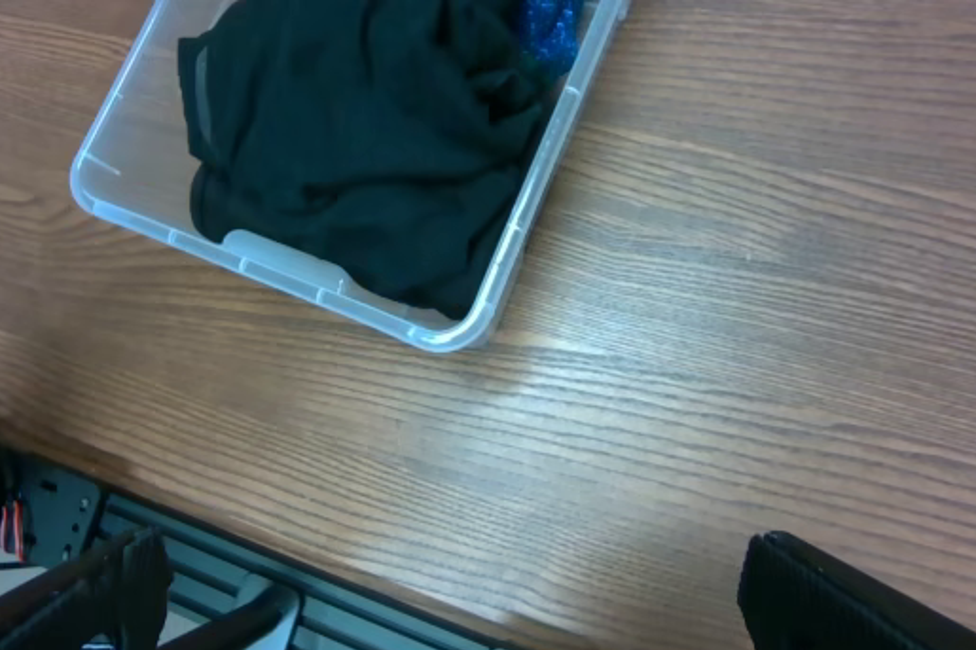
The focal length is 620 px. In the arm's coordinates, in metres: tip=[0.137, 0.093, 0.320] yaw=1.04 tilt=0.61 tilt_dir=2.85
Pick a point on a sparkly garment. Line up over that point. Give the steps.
Sparkly garment: at (558, 55)
Going straight down, the gripper lands at: (536, 467)
Offset right in the picture ≈ 0.021 m
Offset up in the picture ≈ 0.264 m
Picture right, in the arm's axes = (cos(yaw), sin(yaw)) = (cos(1.04), sin(1.04)) = (0.506, 0.862)
Picture up, in the arm's axes = (-sin(yaw), cos(yaw)) = (-0.862, 0.506)
Move = offset right · picture right + offset up · picture up = 0.021 · (0.506, 0.862) + 0.264 · (-0.862, 0.506) = (-0.217, 0.152) m
Target = tip + move = (0.137, 0.093) + (-0.217, 0.152) = (-0.080, 0.245) m
Distance to move = √((-0.217)² + 0.152²) = 0.265 m
Already lined up (within 0.02 m)? 0.265 ≥ 0.02, so no
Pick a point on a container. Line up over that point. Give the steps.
Container: at (131, 169)
Going straight down, the gripper lands at: (536, 467)
Offset right in the picture ≈ -0.254 m
Offset up in the picture ≈ 0.192 m
Picture right, in the arm's axes = (cos(yaw), sin(yaw)) = (cos(1.04), sin(1.04)) = (0.506, 0.862)
Picture up, in the arm's axes = (-sin(yaw), cos(yaw)) = (-0.862, 0.506)
Move = offset right · picture right + offset up · picture up = -0.254 · (0.506, 0.862) + 0.192 · (-0.862, 0.506) = (-0.294, -0.122) m
Target = tip + move = (0.137, 0.093) + (-0.294, -0.122) = (-0.157, -0.029) m
Distance to move = √((-0.294)² + (-0.122)²) = 0.318 m
Already lined up (within 0.02 m)? 0.318 ≥ 0.02, so no
